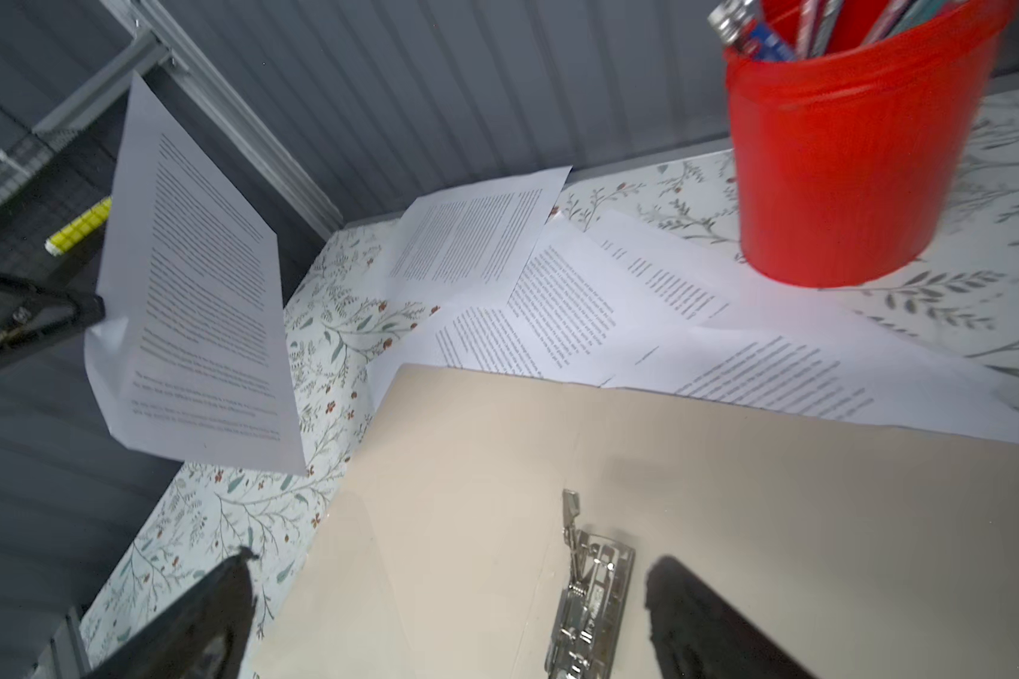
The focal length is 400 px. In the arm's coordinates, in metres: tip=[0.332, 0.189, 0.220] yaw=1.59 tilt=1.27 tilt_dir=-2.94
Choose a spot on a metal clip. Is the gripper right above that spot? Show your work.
Metal clip: pixel (581, 649)
Spot straight below the gripper: (633, 676)
Error right in the image ≈ -0.025 m
Error up in the image ≈ 0.012 m
Image right, in the arm's axes = (cos(yaw), sin(yaw)) = (cos(1.59), sin(1.59)) = (-0.019, 1.000)
Image up, in the arm's axes = (-sin(yaw), cos(yaw)) = (-1.000, -0.019)
Move = error right × image right + error up × image up = -0.025 × (-0.019, 1.000) + 0.012 × (-1.000, -0.019) = (-0.012, -0.025) m
New position = tip + move = (0.332, 0.189) + (-0.012, -0.025) = (0.320, 0.164) m
Length of the move = √((-0.012)² + (-0.025)²) = 0.028 m
Lined up (within 0.02 m)? 0.028 ≥ 0.02, so no
